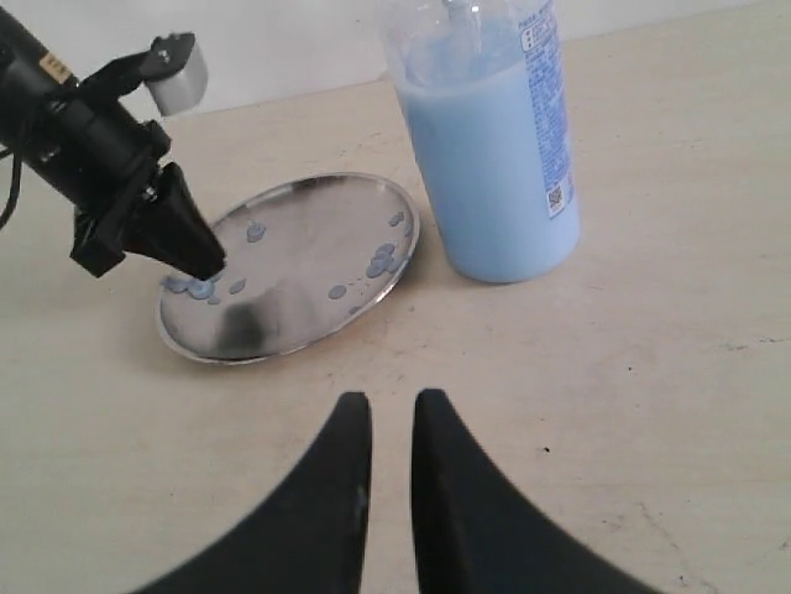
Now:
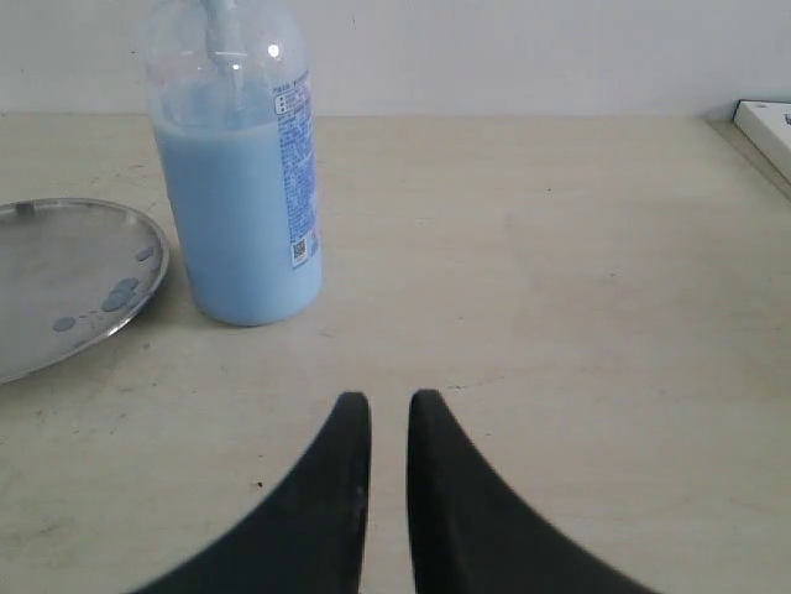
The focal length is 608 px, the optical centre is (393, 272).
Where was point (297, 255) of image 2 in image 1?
[553, 204]
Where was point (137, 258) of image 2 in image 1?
[390, 223]
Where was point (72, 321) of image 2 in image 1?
[343, 288]
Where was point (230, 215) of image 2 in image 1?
[481, 171]
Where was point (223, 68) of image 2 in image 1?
[460, 14]
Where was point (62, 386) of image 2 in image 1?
[344, 351]
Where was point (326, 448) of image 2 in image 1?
on the gripper
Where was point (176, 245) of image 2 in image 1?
[425, 207]
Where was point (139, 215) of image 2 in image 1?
[386, 182]
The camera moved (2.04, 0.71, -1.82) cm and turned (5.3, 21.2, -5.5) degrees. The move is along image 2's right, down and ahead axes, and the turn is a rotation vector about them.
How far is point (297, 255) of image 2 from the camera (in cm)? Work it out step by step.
Same point in image 1: (553, 204)
Lens distortion: small
With the camera's turn undone = (553, 204) rotated by (-5.3, -21.2, 5.5) degrees = (327, 267)
Parallax in x = 327 - 297 = 30 px
Pixels from centre = 327 - 393 = -66 px
Depth = (focal length × move right - pixels from centre × move ahead) / parallax = (608 × 2.04 - (-66) × (-1.82)) / 30 = (1240.32 - 120.12) / 30 = 1120.2 / 30 = 37.3 cm
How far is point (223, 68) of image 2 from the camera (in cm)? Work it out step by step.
Same point in image 1: (460, 14)
Lens distortion: small
With the camera's turn undone = (460, 14) rotated by (-5.3, -21.2, 5.5) degrees = (255, 70)
Parallax in x = 255 - 223 = 32 px
Pixels from centre = 255 - 393 = -138 px
Depth = (focal length × move right - pixels from centre × move ahead) / parallax = (608 × 2.04 - (-138) × (-1.82)) / 32 = (1240.32 - 251.16) / 32 = 989.16 / 32 = 30.9 cm
